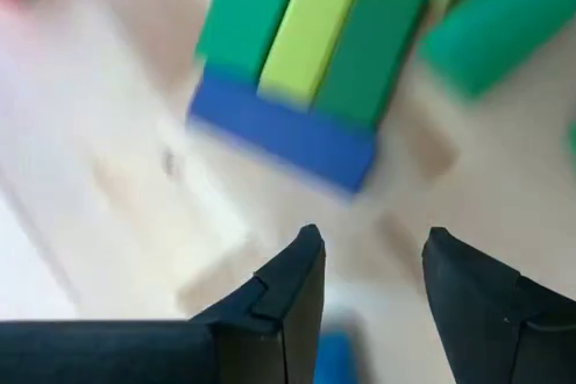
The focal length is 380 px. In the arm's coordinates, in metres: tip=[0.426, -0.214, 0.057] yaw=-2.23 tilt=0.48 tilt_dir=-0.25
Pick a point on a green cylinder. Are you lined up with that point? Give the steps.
Green cylinder: pixel (513, 14)
Where the gripper would land: (385, 238)
Offset right in the image ~ 0.045 m
Offset up in the image ~ 0.073 m
Image right, in the arm's axes = (cos(yaw), sin(yaw)) = (cos(-2.23), sin(-2.23)) = (-0.612, -0.790)
Image up, in the arm's axes = (-sin(yaw), cos(yaw)) = (0.790, -0.612)
Move = offset right * image right + offset up * image up = 0.045 * (-0.612, -0.790) + 0.073 * (0.790, -0.612) = (0.030, -0.080) m
Goal = tip + move = (0.426, -0.214) + (0.030, -0.080) = (0.456, -0.294) m
Distance to move = sqrt(0.030**2 + (-0.080)**2) = 0.085 m
Lined up (within 0.02 m)? 0.085 >= 0.02, so no
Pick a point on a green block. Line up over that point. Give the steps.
Green block: pixel (355, 89)
Where the gripper would land: (385, 238)
Offset right in the image ~ -0.009 m
Offset up in the image ~ 0.055 m
Image right, in the arm's axes = (cos(yaw), sin(yaw)) = (cos(-2.23), sin(-2.23)) = (-0.612, -0.790)
Image up, in the arm's axes = (-sin(yaw), cos(yaw)) = (0.790, -0.612)
Move = offset right * image right + offset up * image up = -0.009 * (-0.612, -0.790) + 0.055 * (0.790, -0.612) = (0.049, -0.027) m
Goal = tip + move = (0.426, -0.214) + (0.049, -0.027) = (0.475, -0.241) m
Distance to move = sqrt(0.049**2 + (-0.027)**2) = 0.056 m
Lined up already (within 0.02 m)? 0.056 >= 0.02, so no
